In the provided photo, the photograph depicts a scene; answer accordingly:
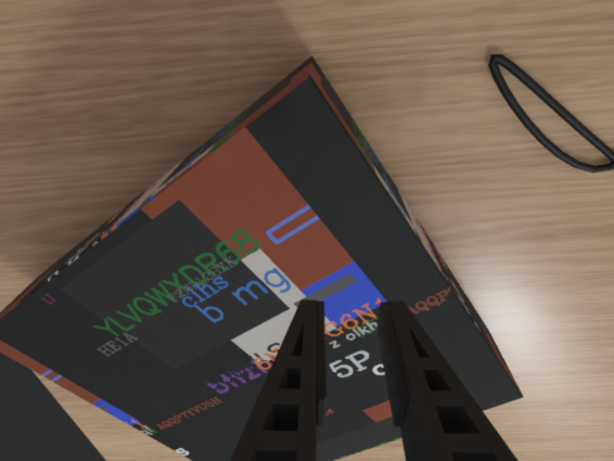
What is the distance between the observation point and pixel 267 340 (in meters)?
0.164

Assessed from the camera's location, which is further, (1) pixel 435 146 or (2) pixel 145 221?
(1) pixel 435 146

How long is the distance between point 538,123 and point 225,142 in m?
0.134

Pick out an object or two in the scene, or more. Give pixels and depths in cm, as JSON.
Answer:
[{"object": "box", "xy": [238, 281], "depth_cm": 14.6}]

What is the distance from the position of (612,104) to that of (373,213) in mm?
117

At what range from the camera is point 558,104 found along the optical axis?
0.147 meters

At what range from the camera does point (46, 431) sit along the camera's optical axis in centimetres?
162.7

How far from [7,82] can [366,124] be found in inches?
6.02

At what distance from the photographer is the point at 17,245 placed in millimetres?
199

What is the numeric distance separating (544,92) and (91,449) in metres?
2.222

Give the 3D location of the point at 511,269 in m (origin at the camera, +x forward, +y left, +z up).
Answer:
(0.196, -0.115, -0.022)

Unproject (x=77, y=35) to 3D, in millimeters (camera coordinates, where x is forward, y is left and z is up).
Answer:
(144, 90, 76)

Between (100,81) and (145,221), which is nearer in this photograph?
(145,221)

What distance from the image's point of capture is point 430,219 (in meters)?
0.181

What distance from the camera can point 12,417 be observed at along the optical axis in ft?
5.159

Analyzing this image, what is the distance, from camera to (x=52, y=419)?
1573 millimetres

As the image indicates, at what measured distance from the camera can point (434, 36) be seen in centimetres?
13.9
